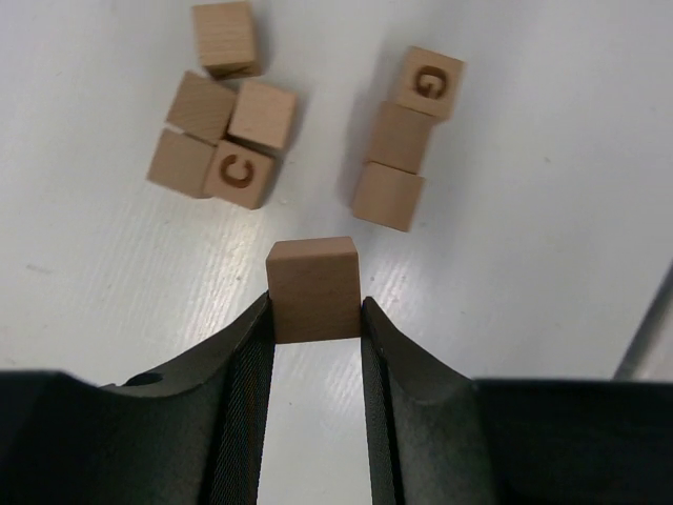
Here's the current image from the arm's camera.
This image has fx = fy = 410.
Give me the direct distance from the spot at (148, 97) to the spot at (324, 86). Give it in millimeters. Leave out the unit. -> 104
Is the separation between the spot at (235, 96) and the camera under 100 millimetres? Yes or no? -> No
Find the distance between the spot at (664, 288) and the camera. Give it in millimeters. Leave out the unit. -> 274
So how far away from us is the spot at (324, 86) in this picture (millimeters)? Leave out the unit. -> 246
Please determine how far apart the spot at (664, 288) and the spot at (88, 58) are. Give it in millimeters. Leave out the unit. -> 392
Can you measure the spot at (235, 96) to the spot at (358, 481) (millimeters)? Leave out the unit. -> 260
